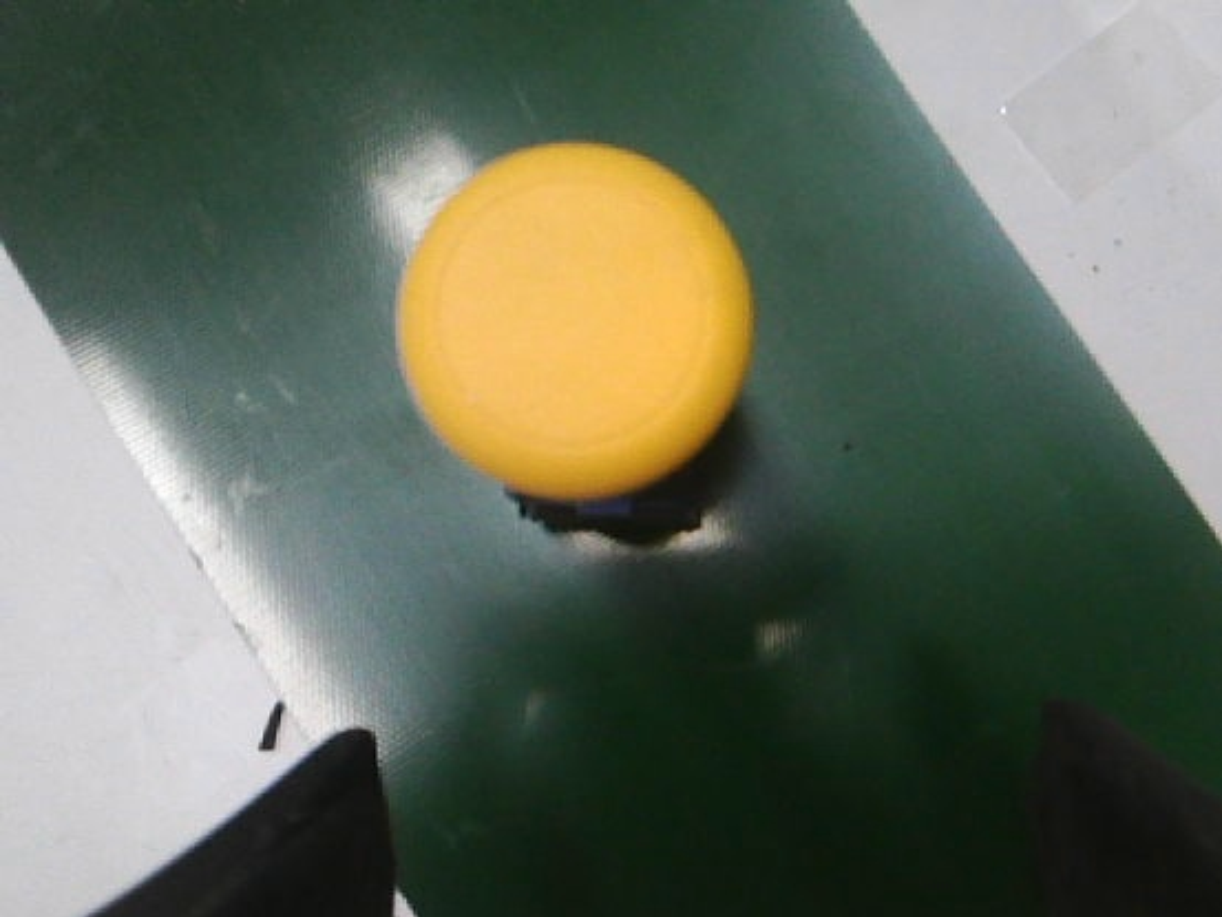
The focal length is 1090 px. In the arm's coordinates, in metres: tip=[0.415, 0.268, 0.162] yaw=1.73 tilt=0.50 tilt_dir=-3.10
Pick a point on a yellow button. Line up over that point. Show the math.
Yellow button: at (577, 299)
Spot straight below the gripper: (701, 749)
Gap right in the picture ≈ -0.015 m
Gap up in the picture ≈ 0.051 m
Picture right, in the arm's axes = (cos(yaw), sin(yaw)) = (cos(1.73), sin(1.73)) = (-0.159, 0.987)
Picture up, in the arm's axes = (-sin(yaw), cos(yaw)) = (-0.987, -0.159)
Move = gap right × picture right + gap up × picture up = -0.015 × (-0.159, 0.987) + 0.051 × (-0.987, -0.159) = (-0.048, -0.023) m
New position = tip + move = (0.415, 0.268) + (-0.048, -0.023) = (0.367, 0.245) m
Length of the move = √((-0.048)² + (-0.023)²) = 0.053 m
Already lined up (within 0.02 m)? 0.053 ≥ 0.02, so no
